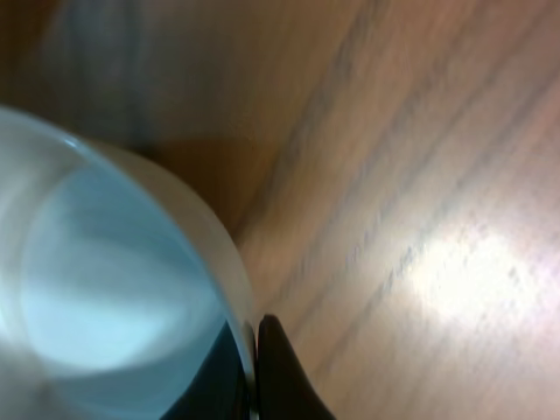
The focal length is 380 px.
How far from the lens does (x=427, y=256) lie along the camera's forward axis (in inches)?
4.83

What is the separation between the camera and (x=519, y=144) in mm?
111

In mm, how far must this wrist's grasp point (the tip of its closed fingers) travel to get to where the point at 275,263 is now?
37

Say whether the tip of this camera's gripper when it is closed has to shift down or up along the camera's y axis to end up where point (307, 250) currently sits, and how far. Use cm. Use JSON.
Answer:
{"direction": "up", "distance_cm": 2.1}

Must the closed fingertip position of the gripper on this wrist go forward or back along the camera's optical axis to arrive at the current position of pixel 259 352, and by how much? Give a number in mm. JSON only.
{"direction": "back", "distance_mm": 20}

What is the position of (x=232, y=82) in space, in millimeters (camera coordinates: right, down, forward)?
(-14, -37, 110)

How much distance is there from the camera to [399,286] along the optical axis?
0.415 ft

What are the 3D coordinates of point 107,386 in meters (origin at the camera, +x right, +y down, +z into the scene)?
(-0.067, 0.069, 0.142)

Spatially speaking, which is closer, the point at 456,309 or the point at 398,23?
the point at 398,23

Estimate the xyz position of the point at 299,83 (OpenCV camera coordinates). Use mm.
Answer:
(5, -36, 109)

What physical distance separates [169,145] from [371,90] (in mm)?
62

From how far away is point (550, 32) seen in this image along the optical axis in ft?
0.336

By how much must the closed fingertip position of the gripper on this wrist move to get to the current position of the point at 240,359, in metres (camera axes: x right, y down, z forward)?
(0.001, -0.006, -0.023)

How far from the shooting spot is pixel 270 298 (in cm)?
13.1

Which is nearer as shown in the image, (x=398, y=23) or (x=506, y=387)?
(x=398, y=23)

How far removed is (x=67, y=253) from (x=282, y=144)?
0.090 meters

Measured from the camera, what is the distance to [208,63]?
108 millimetres

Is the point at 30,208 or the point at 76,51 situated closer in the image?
the point at 76,51

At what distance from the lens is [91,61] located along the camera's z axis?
0.110 m

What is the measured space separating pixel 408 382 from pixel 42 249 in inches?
5.60

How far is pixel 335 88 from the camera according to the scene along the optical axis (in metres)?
0.109

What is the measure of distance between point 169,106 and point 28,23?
5.0 cm

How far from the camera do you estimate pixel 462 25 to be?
0.337ft

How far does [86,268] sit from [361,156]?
10.5 cm
